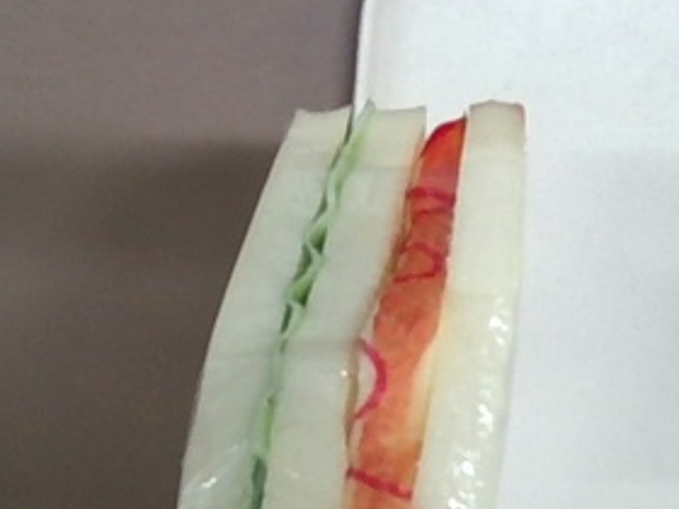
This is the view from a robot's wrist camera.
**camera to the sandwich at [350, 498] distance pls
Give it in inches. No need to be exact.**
The sandwich at [350, 498] sits about 5 inches away.

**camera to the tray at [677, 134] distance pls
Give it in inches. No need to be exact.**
The tray at [677, 134] sits about 12 inches away.

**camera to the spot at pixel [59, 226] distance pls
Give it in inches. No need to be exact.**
The spot at pixel [59, 226] sits about 13 inches away.

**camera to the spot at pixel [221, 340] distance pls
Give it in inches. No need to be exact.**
The spot at pixel [221, 340] sits about 6 inches away.

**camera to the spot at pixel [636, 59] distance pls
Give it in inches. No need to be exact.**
The spot at pixel [636, 59] sits about 12 inches away.

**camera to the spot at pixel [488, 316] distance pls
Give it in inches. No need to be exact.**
The spot at pixel [488, 316] sits about 5 inches away.

